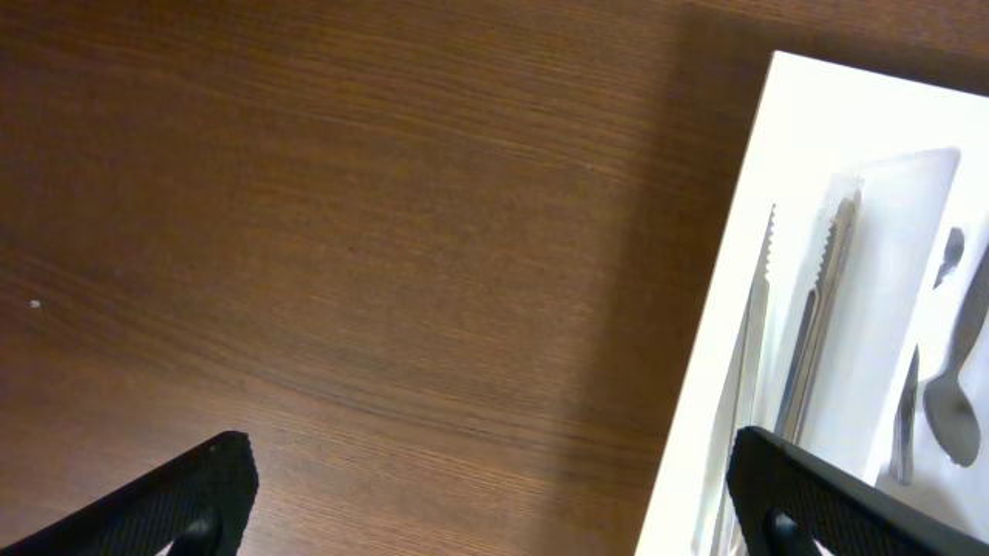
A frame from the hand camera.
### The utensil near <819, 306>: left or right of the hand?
Right

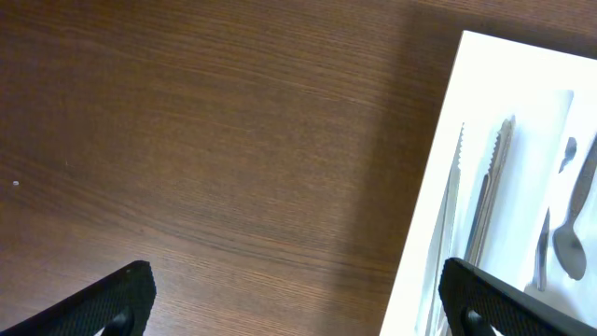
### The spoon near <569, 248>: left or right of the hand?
Right

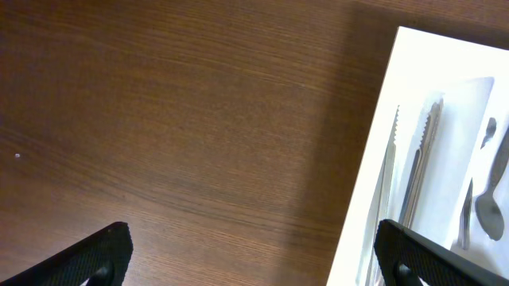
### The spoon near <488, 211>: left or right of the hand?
Right

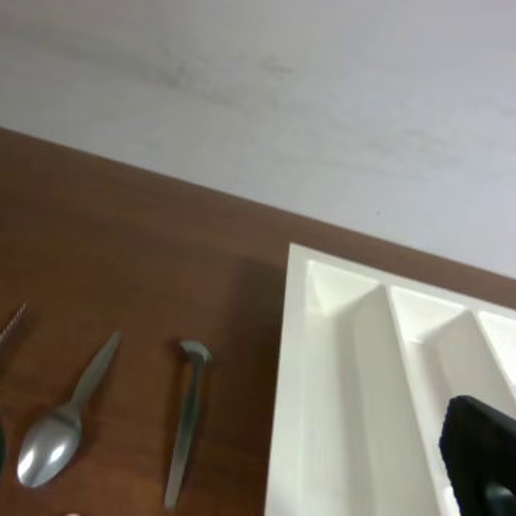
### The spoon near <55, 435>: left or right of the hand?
Left

